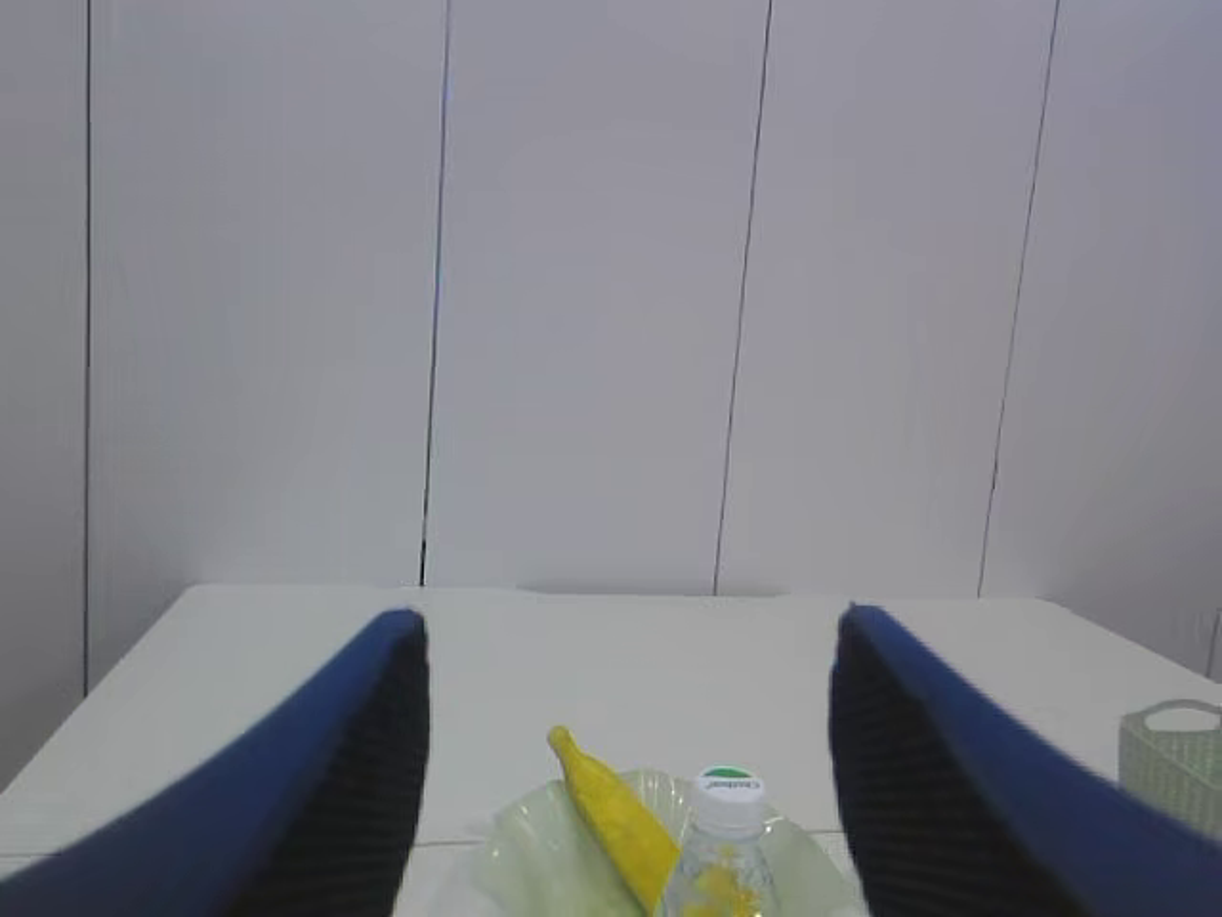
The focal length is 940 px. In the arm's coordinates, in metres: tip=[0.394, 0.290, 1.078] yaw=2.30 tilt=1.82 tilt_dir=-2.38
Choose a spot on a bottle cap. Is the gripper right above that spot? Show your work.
Bottle cap: at (728, 807)
Going straight down, the gripper lands: below the image
Gap right in the image: about 0.064 m
Gap up in the image: about 0.251 m
Image right, in the arm's axes = (cos(yaw), sin(yaw)) = (cos(2.30), sin(2.30)) = (-0.666, 0.746)
Image up, in the arm's axes = (-sin(yaw), cos(yaw)) = (-0.746, -0.666)
Move = gap right * image right + gap up * image up = 0.064 * (-0.666, 0.746) + 0.251 * (-0.746, -0.666) = (-0.230, -0.119) m
Target = tip + move = (0.394, 0.290) + (-0.230, -0.119) = (0.164, 0.171) m
Distance to move = sqrt((-0.230)^2 + (-0.119)^2) = 0.259 m
Lined up (within 0.02 m)? 0.259 >= 0.02, so no
